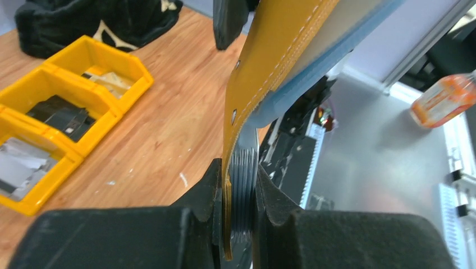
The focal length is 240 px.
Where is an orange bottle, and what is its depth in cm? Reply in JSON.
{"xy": [448, 98], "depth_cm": 66.0}
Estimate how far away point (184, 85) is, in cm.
63.9
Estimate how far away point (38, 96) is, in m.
0.50
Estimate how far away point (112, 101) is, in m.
0.50
